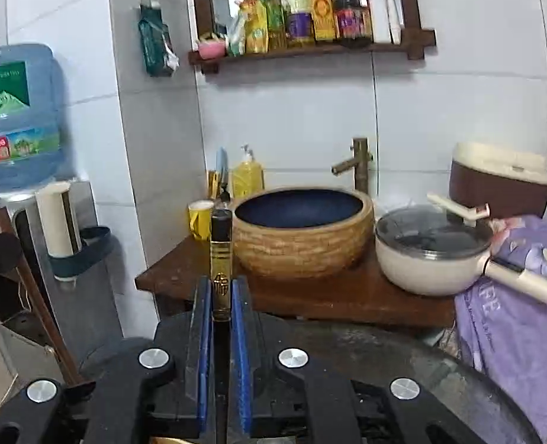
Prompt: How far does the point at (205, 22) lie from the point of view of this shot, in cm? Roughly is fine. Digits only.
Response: 106

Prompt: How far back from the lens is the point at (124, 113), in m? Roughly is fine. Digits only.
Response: 0.85

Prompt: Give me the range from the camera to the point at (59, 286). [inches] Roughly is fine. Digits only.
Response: 33

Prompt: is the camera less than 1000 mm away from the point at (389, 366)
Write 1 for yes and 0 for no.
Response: 1

